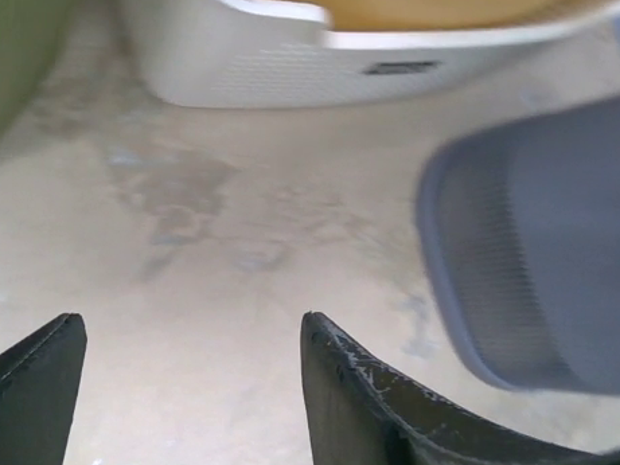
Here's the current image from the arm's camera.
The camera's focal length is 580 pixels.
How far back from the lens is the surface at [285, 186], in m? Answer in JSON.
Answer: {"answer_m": 0.496}
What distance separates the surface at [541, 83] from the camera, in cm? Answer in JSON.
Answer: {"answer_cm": 63.4}
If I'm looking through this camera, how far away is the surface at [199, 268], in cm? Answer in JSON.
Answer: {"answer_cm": 45.5}
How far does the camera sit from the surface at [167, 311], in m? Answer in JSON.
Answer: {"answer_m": 0.440}
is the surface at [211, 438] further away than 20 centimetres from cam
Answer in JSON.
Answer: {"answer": true}
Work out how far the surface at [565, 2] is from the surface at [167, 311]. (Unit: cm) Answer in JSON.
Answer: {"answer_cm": 36.4}
